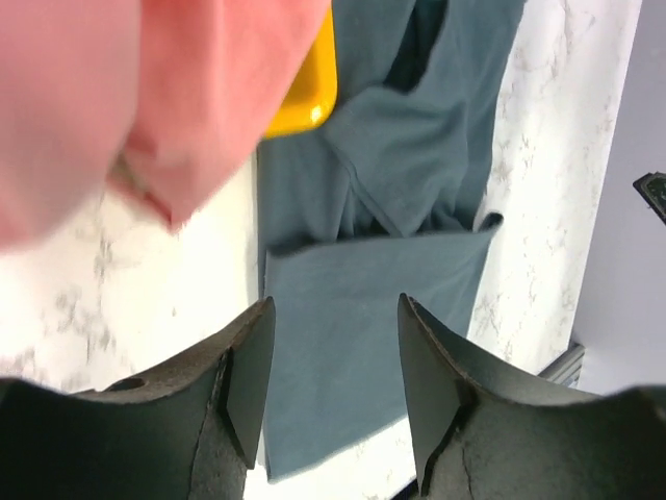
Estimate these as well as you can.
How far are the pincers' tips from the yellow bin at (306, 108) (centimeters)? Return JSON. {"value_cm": 9.4}
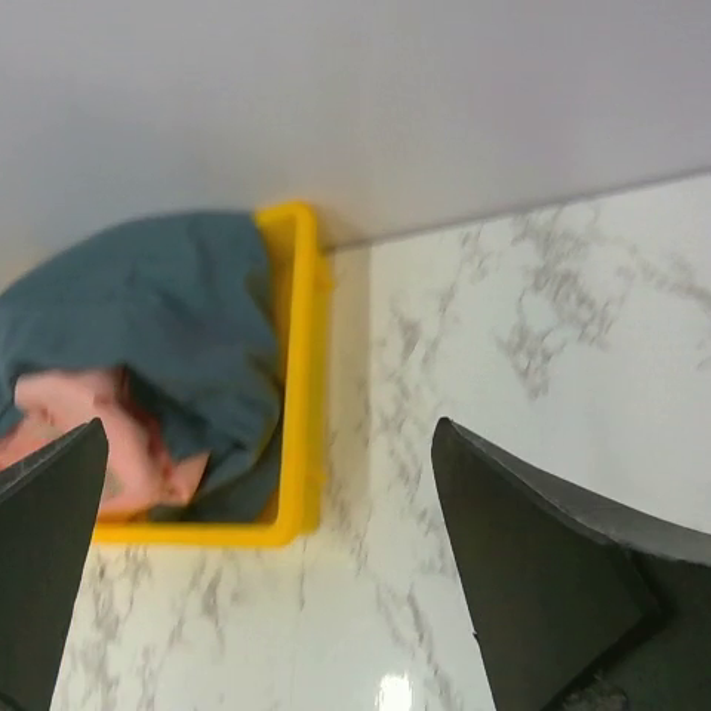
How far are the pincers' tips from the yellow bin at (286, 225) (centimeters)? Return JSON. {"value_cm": 30.9}
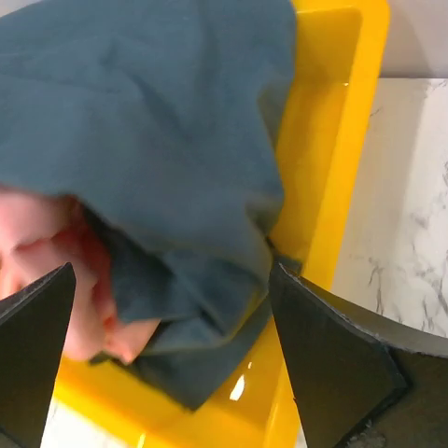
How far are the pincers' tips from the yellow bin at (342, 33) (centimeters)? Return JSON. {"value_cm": 15.7}
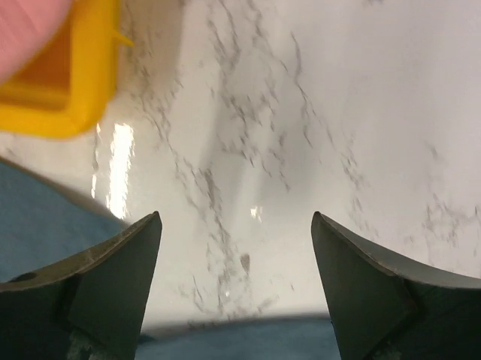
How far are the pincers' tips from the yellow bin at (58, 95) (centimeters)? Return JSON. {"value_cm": 12.6}
